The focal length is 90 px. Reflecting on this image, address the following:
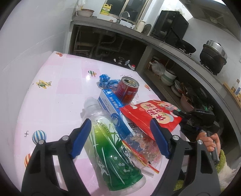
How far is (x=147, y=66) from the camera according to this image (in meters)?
1.14

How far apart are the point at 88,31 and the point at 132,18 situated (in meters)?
0.90

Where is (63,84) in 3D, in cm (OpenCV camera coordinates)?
(-20.7, -4.0, 28.7)

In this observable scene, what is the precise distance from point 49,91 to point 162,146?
329mm

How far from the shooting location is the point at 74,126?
0.20 m

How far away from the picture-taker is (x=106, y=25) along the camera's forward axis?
846mm

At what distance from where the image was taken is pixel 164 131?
0.278 feet

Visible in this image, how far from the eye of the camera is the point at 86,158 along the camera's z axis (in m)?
0.15

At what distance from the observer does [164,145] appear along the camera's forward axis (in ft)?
0.23

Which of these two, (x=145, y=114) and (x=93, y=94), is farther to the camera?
(x=93, y=94)

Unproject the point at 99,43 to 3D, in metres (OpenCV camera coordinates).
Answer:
(-0.332, -0.825, 1.255)

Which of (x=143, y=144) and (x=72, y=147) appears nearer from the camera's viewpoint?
(x=72, y=147)

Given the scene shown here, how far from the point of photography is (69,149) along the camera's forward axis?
0.198ft

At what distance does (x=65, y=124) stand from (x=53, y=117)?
0.04 metres

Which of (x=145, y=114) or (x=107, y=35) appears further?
(x=107, y=35)

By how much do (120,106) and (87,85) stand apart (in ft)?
0.54

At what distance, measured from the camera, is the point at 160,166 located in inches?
7.29
